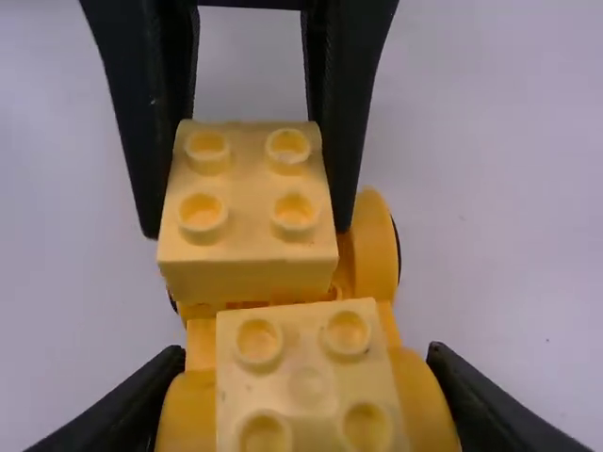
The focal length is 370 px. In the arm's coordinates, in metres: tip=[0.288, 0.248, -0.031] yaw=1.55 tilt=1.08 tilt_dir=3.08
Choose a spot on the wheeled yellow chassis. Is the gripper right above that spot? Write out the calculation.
Wheeled yellow chassis: pixel (421, 400)
Where the gripper would land: (305, 365)
Offset right in the image ≈ 0.019 m
Offset up in the image ≈ -0.014 m
Image right, in the arm's axes = (cos(yaw), sin(yaw)) = (cos(1.55), sin(1.55)) = (0.021, 1.000)
Image up, in the arm's axes = (-sin(yaw), cos(yaw)) = (-1.000, 0.021)
Move = offset right × image right + offset up × image up = 0.019 × (0.021, 1.000) + (-0.014) × (-1.000, 0.021) = (0.014, 0.019) m
Target = tip + move = (0.288, 0.248) + (0.014, 0.019) = (0.302, 0.267) m
Distance to move = √(0.014² + 0.019²) = 0.024 m
Lined up (within 0.02 m)? 0.024 ≥ 0.02, so no
